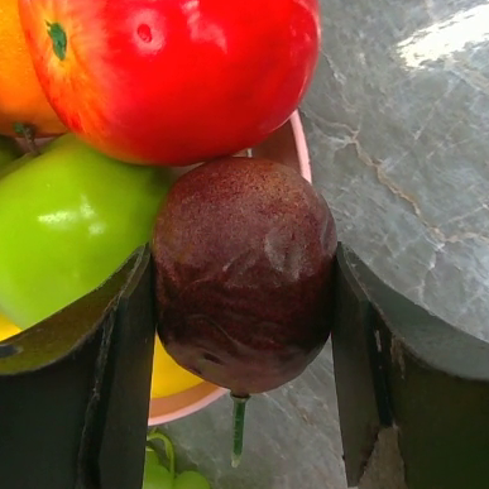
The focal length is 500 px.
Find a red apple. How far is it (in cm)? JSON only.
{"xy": [169, 3], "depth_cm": 11.2}
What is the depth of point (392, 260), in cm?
19.3
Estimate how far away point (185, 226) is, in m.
0.125
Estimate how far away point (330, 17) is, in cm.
19.2
